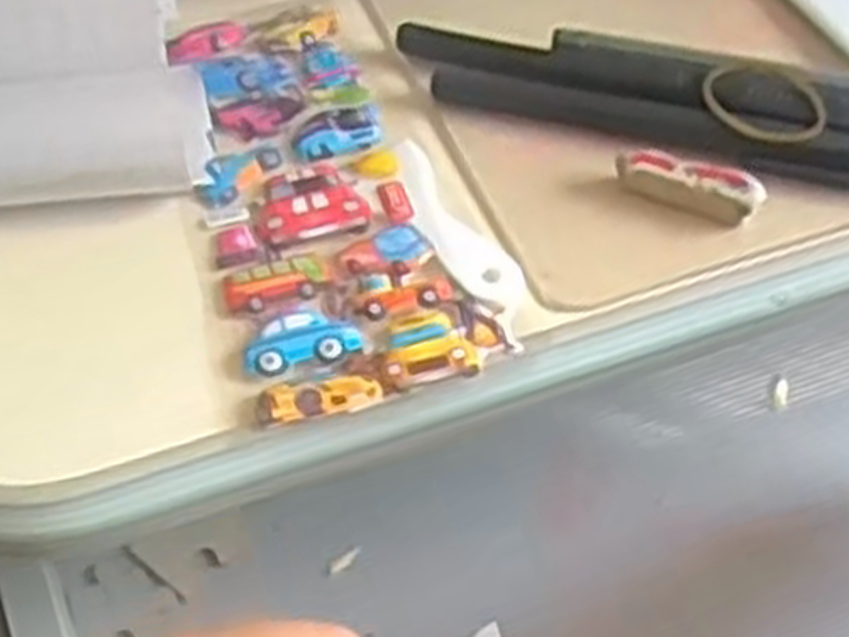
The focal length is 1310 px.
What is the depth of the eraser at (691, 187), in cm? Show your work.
Edge pixels: (616, 158), (761, 206)
Real size ≈ 4.1 cm
Apparent size = √((761 - 616)² + (206 - 158)²) = 153 px
Distance from the camera = focal length · real size / apparent size = 1310 · 4.1 / 153 = 35.1 cm
